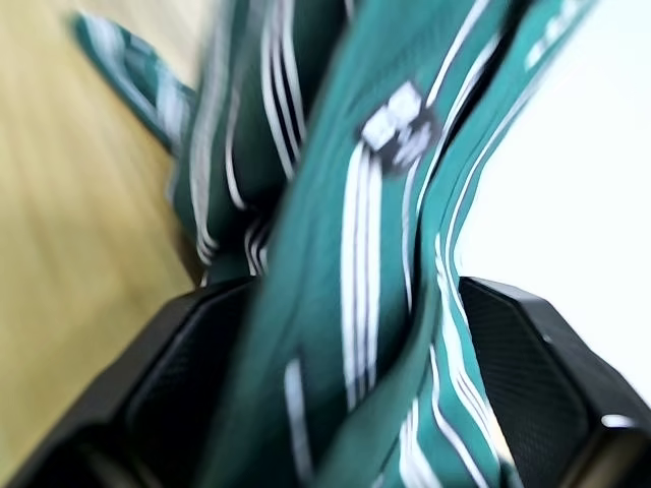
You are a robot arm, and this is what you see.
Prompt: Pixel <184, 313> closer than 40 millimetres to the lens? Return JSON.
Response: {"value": false}

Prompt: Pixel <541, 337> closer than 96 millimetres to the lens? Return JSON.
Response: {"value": true}

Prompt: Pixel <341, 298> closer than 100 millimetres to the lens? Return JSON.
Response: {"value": true}

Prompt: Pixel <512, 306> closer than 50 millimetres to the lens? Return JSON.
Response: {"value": false}

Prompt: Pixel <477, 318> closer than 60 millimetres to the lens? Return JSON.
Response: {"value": false}

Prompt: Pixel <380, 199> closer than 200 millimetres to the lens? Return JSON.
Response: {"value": true}

